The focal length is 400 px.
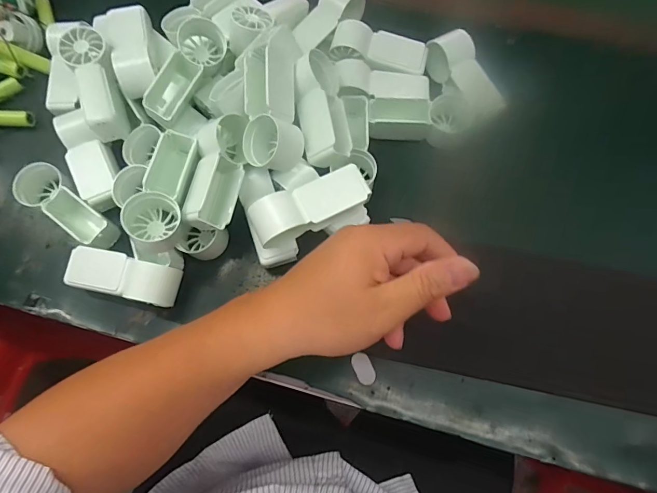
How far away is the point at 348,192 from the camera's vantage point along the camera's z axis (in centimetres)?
30.5

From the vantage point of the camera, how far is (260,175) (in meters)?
0.332

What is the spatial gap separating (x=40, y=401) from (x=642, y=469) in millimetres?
439

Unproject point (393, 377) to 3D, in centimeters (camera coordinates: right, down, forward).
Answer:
(5.2, 10.6, 32.4)

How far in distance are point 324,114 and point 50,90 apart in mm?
271

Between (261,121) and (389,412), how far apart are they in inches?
9.91

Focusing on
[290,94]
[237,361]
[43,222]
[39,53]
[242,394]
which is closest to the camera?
[237,361]

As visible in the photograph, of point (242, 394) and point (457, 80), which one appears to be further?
point (242, 394)

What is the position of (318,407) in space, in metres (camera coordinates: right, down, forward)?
(-0.014, 0.236, 0.586)

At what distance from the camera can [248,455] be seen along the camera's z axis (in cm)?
43.3

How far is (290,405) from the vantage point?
1.954 ft

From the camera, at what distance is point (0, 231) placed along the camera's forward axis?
14.32 inches

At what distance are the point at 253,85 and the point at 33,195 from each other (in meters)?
0.226

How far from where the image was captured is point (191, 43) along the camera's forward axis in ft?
1.194

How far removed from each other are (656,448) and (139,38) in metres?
0.544

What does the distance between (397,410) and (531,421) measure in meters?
0.108

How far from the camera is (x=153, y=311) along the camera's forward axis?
0.342m

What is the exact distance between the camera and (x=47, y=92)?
14.74 inches

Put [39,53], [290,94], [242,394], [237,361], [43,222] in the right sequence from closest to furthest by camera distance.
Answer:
[237,361], [290,94], [43,222], [39,53], [242,394]

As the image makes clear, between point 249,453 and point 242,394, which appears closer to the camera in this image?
point 249,453

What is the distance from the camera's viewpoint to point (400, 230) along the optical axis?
0.805 ft

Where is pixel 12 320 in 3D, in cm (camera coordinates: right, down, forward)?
(-46.7, 11.0, 59.0)
